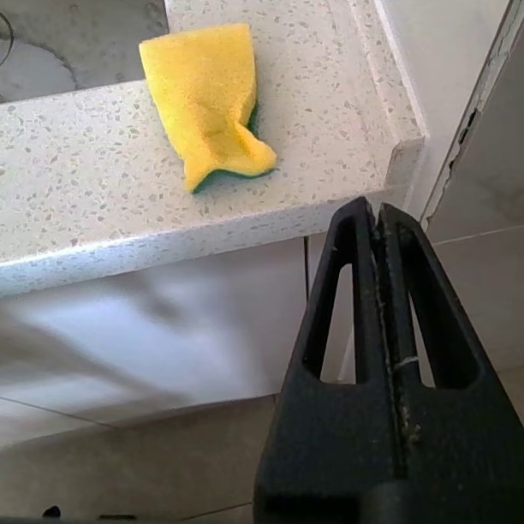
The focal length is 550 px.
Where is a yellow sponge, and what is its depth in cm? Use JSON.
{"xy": [196, 62], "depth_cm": 28.1}
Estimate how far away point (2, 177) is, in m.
0.272
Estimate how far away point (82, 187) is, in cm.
26.9
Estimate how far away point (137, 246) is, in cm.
26.1
